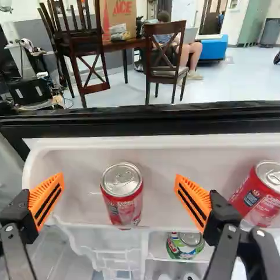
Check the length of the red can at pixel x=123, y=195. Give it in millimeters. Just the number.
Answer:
92
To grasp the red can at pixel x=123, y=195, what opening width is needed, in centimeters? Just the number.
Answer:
5.0
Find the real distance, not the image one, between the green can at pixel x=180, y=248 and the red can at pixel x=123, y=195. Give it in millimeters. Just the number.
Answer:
220
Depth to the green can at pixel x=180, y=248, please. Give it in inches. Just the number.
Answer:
10.9
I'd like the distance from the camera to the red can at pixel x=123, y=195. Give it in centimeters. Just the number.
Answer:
16.1
